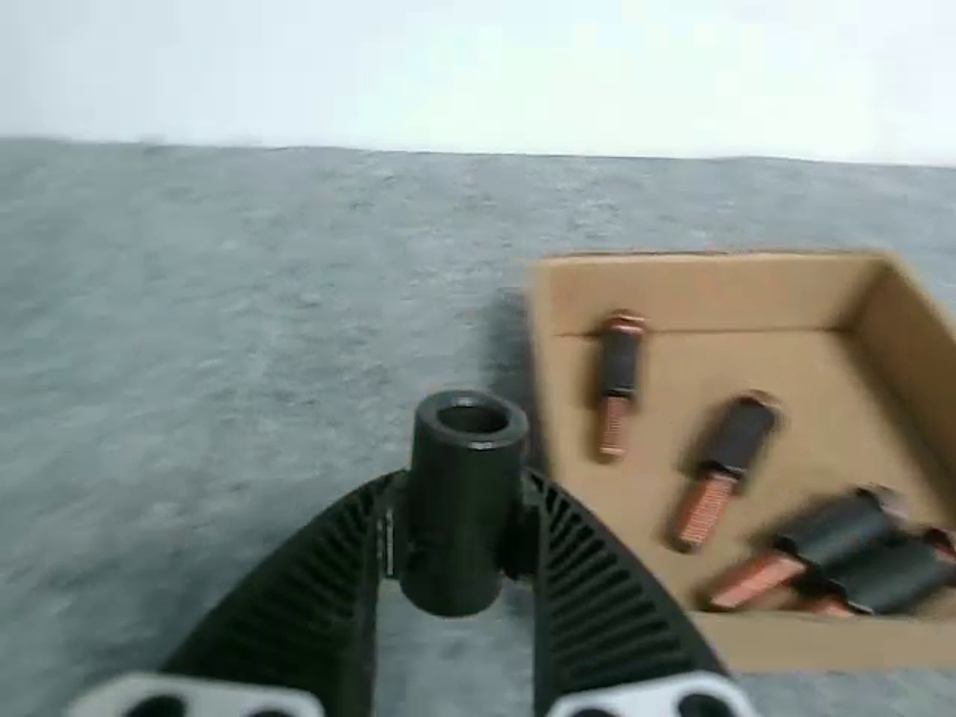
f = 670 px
Operator: the sleeve how wide
Robot: 2.1cm
Operator: I'd like the real length of the sleeve, please.
Robot: 4.0cm
Operator: What's the depth to the sleeve?
Robot: 11.0cm
